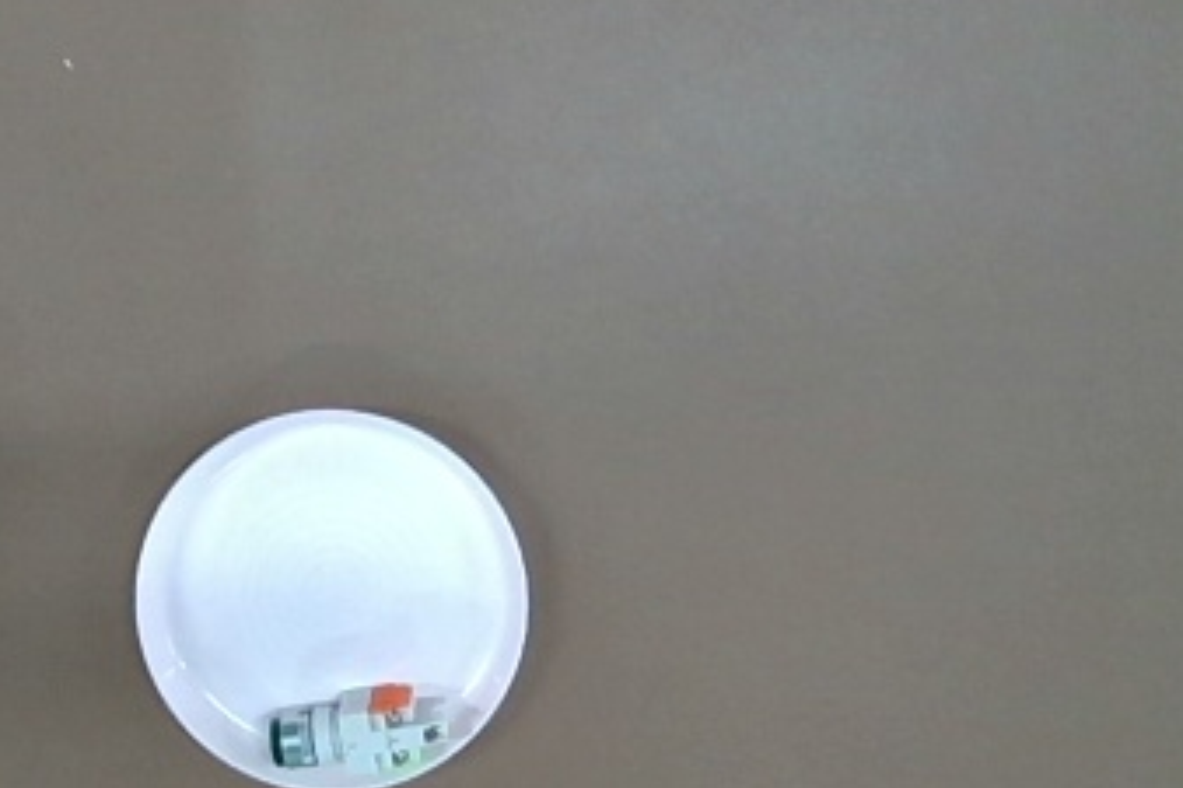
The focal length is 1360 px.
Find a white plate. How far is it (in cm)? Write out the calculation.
Location: (323, 551)
Edges: (138, 602), (526, 602)
Span in the image = 526 - 138 = 388 px
Real span: about 18.2 cm
Depth = focal length * real span / span in the image = 1360 * 18.2 / 388 = 63.8 cm
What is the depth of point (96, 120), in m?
0.631
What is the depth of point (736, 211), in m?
0.629
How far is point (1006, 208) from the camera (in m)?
0.626
